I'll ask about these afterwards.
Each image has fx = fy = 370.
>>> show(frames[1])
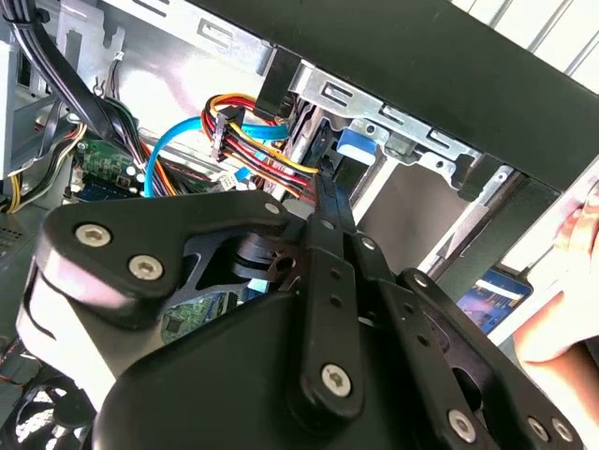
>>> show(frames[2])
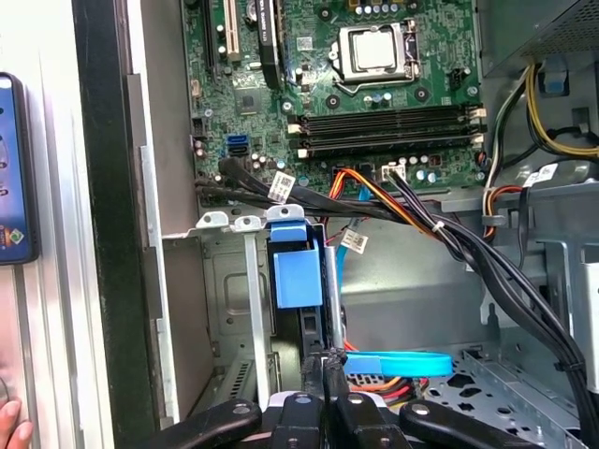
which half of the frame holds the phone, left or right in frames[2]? left
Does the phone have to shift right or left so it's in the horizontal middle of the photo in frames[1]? left
